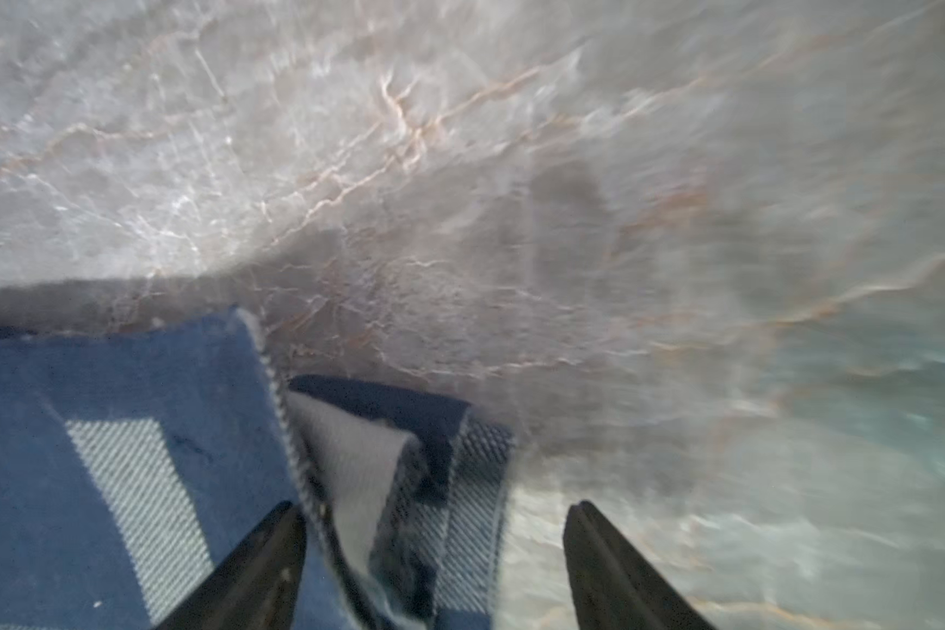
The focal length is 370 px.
Are my fingertips within 40 mm of the navy striped cloth at (x=99, y=458)? Answer: No
